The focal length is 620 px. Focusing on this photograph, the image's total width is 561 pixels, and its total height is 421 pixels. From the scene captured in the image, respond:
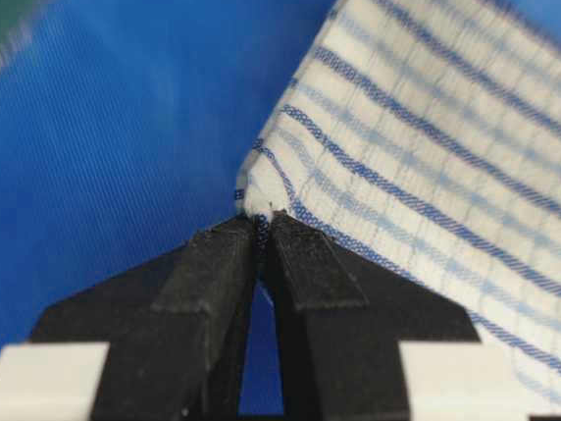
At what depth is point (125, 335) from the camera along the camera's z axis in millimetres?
87

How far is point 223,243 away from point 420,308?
0.047 metres

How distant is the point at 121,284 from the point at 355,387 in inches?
1.78

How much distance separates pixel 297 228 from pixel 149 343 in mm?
63

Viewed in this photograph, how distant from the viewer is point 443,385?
0.247 feet

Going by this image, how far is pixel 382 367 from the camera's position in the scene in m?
0.082

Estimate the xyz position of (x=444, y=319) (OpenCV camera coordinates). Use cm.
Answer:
(2.4, 1.6, 9.0)

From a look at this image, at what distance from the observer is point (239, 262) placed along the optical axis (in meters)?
0.121

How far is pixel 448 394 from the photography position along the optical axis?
2.91 inches

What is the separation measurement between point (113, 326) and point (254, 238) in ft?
0.194

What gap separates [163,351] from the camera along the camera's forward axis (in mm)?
88

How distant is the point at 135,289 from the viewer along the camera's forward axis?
0.099 m

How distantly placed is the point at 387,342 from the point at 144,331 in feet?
0.113

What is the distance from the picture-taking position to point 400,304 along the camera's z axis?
0.095 m

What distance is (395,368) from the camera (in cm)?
8.1

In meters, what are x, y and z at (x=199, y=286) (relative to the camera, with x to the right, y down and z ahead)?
(-0.013, 0.013, 0.103)

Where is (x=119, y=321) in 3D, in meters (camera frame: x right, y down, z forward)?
(-0.023, 0.016, 0.090)
